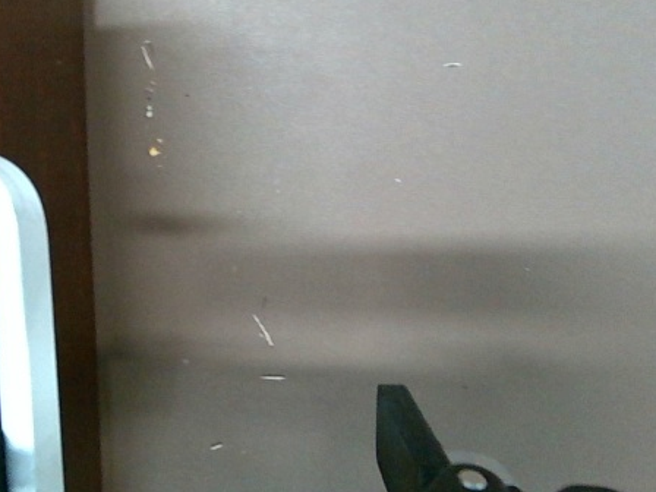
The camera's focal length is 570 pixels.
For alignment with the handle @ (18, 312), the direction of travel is left.
